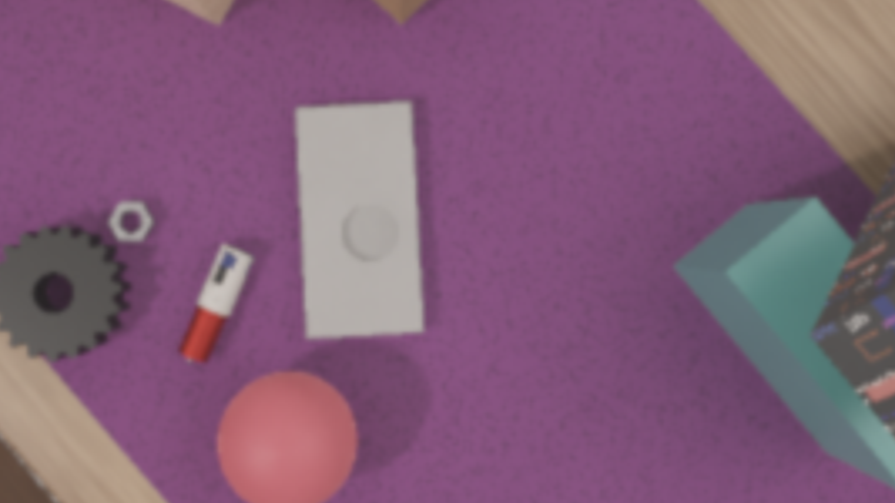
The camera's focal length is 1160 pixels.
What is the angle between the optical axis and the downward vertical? 2 degrees
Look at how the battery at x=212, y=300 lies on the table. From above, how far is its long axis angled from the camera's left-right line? 67 degrees
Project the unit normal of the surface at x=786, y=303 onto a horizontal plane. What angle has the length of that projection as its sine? 1 degree
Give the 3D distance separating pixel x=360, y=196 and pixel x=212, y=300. 7.7 centimeters
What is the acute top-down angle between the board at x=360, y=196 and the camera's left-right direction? 87 degrees
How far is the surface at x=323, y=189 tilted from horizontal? 0 degrees
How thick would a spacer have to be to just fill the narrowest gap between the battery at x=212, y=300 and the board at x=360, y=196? 2.2 centimeters
